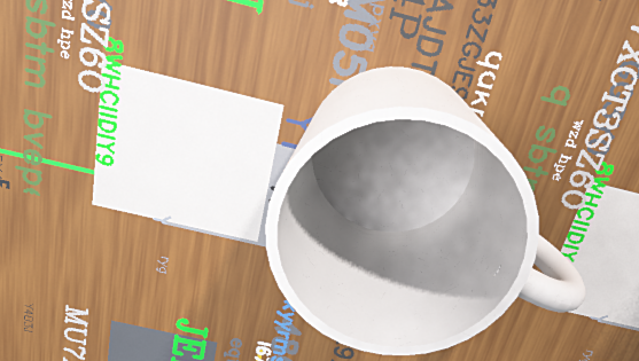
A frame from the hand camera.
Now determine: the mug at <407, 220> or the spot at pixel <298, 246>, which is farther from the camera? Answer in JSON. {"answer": "mug at <407, 220>"}
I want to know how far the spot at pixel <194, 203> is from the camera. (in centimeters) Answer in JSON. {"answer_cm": 23.5}
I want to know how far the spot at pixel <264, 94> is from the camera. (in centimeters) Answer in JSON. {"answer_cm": 21.6}
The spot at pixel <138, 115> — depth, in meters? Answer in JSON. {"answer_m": 0.225}
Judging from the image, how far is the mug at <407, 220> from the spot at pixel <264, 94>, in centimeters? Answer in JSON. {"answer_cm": 8.0}
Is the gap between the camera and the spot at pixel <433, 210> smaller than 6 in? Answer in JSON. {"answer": false}
